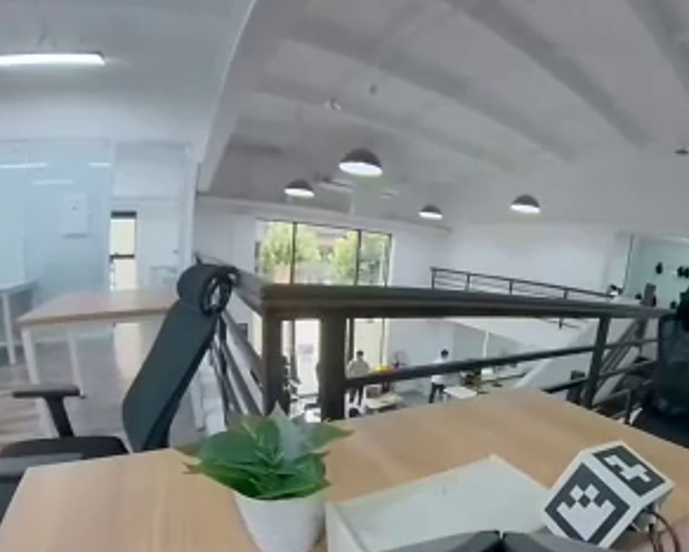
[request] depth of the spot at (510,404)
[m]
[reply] 0.82 metres
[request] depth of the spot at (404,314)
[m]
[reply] 0.99 metres
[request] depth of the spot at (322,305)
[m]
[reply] 0.88 metres
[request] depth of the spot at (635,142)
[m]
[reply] 4.10 metres
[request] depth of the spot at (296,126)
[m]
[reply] 6.25 metres
